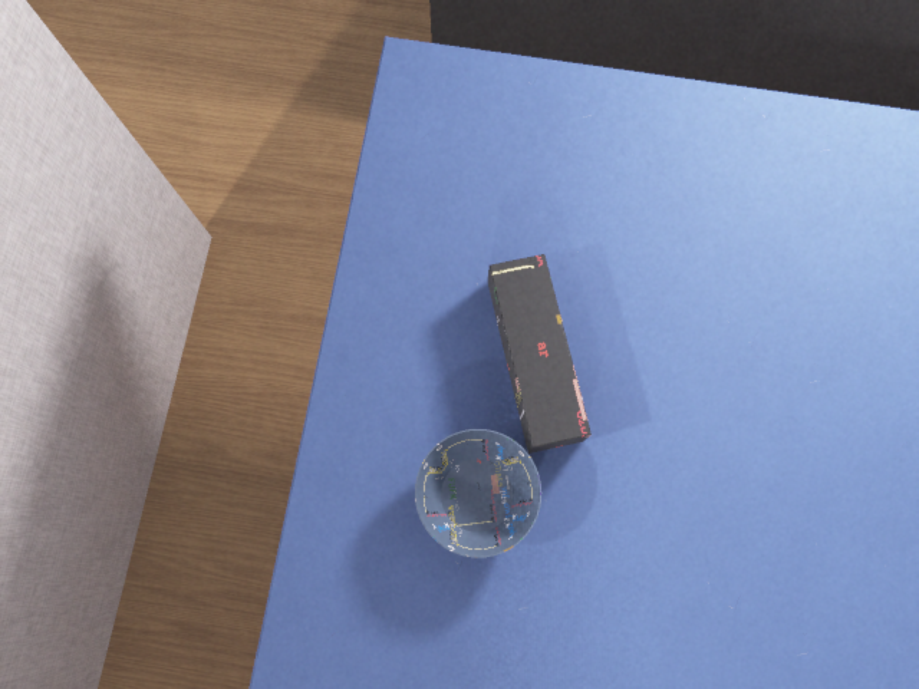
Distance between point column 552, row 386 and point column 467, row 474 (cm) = 9
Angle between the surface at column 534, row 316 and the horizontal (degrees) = 0
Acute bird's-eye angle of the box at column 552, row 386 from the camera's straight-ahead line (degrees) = 13
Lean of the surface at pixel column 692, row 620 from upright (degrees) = 90
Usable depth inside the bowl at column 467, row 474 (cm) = 3
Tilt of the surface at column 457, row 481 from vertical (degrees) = 90
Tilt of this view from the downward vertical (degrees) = 14
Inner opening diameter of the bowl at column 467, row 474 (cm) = 9
